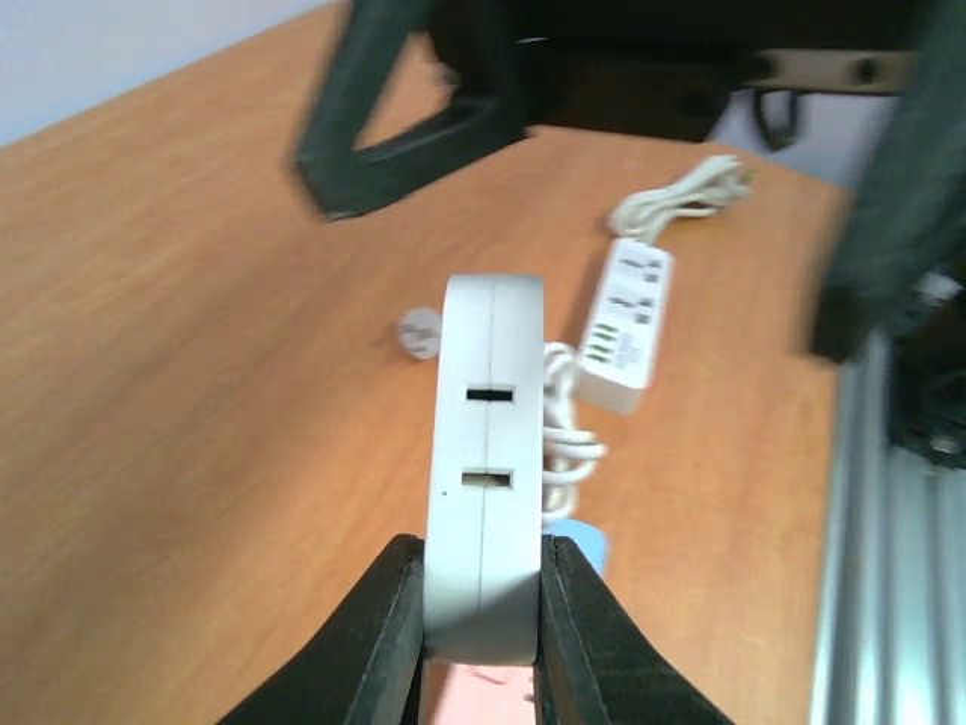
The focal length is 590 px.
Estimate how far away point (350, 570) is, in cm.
31.4
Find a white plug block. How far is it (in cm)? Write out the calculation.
Position in the image: (622, 336)
Edges: (590, 316), (658, 335)
Span in pixels = √((658 − 590)² + (335 − 316)²) = 71 px
Actual span ≈ 5.1 cm
Distance from the camera = focal length × actual span / span in pixels = 590 × 5.1 / 71 = 42.4 cm
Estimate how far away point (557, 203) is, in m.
0.564
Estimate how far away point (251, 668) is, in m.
0.278
